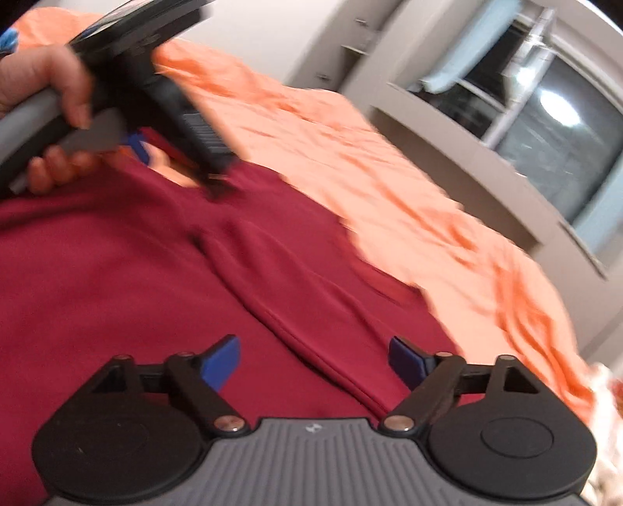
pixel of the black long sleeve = No black long sleeve visible.
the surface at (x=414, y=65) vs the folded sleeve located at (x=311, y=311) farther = The surface at (x=414, y=65).
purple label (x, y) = Can't see any purple label.
